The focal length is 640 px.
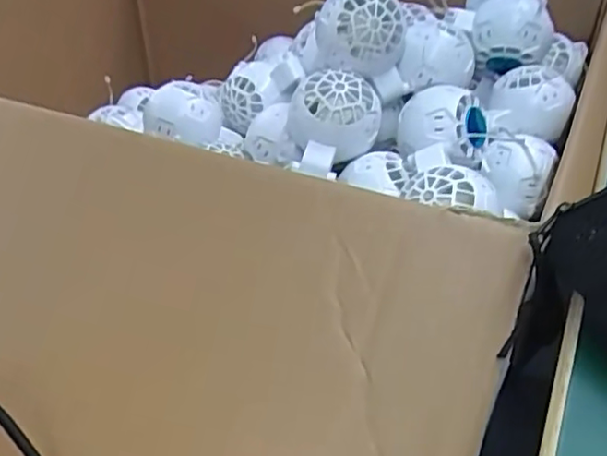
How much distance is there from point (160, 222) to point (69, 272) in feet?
0.228

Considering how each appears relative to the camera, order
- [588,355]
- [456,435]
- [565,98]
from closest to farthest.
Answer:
[588,355]
[456,435]
[565,98]

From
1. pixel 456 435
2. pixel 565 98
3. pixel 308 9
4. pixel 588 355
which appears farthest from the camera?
pixel 308 9

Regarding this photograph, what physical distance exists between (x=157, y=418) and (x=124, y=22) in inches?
19.83

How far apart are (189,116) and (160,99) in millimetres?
35

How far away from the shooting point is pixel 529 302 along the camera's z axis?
295 mm

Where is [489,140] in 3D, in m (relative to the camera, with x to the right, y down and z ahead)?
(0.130, -0.061, 0.450)

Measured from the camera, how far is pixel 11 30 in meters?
0.987

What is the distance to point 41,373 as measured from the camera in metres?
0.425

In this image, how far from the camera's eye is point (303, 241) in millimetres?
338

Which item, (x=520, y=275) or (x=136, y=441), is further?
(x=136, y=441)

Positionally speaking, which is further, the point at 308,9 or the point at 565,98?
the point at 308,9

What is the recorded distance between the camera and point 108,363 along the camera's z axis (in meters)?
0.421

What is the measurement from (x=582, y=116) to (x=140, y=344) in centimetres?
30.8

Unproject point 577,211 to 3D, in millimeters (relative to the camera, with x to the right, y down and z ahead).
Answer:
(117, -7, 275)

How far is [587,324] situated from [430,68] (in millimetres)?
251

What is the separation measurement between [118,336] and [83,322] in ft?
0.079

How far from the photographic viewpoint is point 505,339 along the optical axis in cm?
29.6

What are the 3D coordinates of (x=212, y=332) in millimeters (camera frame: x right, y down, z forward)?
(-57, 66, 403)

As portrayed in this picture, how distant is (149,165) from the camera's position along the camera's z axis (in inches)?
14.76

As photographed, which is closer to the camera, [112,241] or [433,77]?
[112,241]

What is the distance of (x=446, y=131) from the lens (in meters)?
0.416

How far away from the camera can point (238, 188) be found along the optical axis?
35.2 cm
